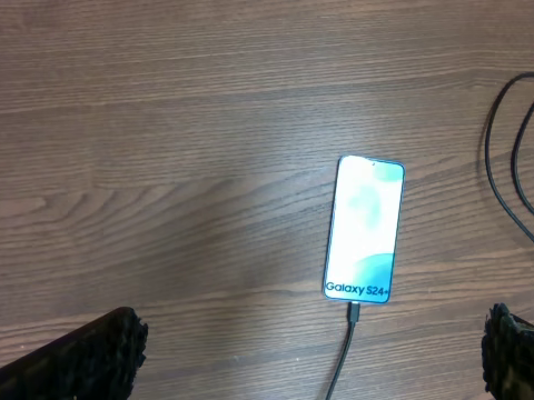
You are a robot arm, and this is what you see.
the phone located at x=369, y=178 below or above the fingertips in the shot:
above
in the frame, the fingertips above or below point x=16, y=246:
below
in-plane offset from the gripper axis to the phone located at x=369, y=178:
5.7 centimetres right / 8.2 centimetres down
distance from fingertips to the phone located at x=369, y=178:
31.7 centimetres
